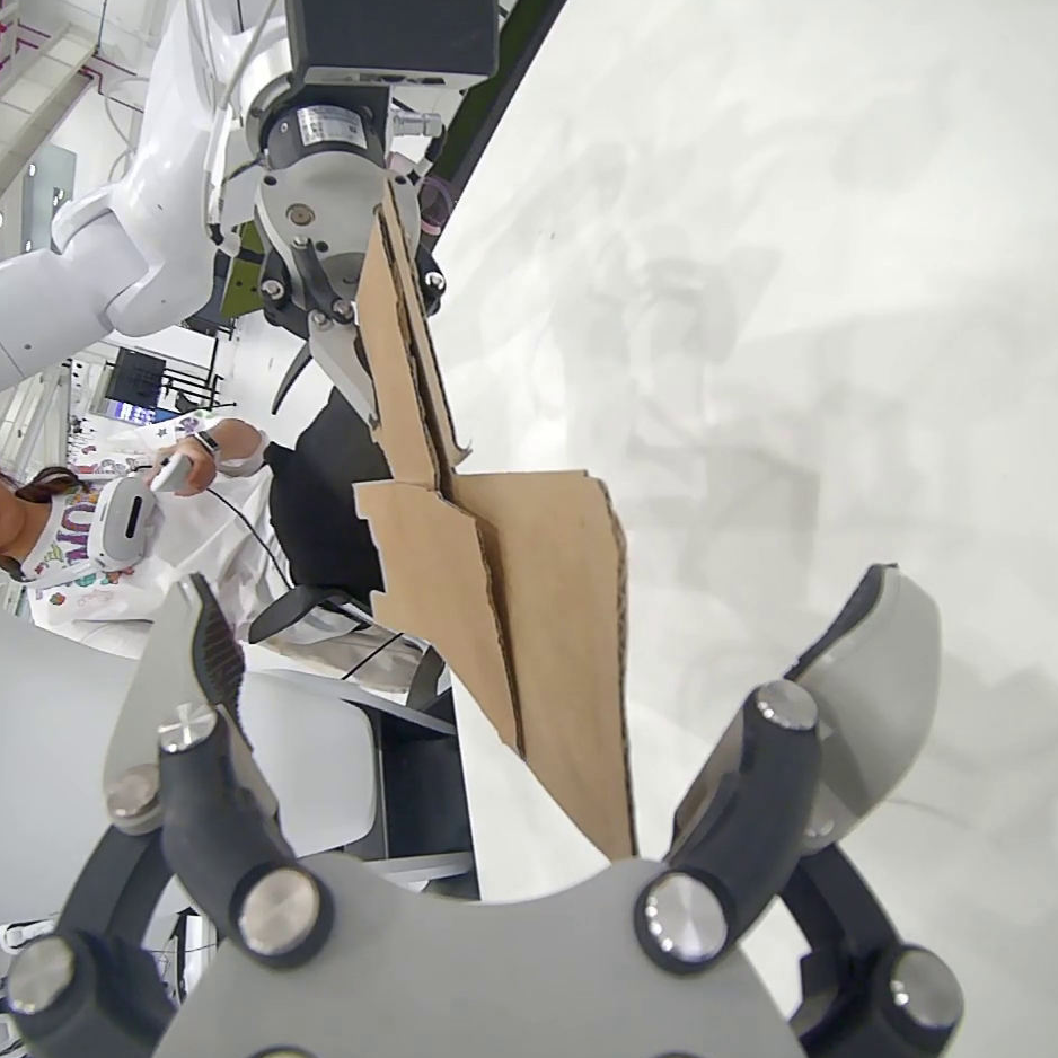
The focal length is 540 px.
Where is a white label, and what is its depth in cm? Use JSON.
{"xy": [324, 124], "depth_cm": 23.8}
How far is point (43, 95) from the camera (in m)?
4.517
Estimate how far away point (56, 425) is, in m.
4.012
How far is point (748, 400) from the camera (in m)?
0.258
